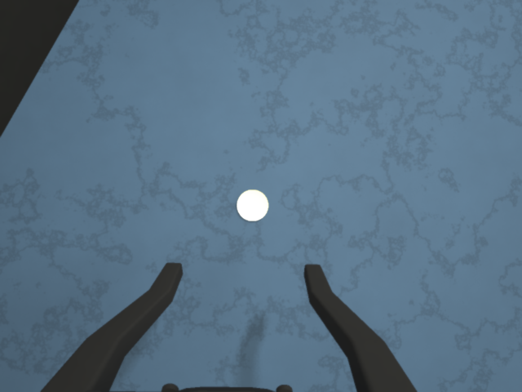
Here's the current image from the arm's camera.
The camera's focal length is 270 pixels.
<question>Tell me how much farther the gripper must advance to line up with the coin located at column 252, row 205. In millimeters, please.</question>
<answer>64 millimeters.</answer>
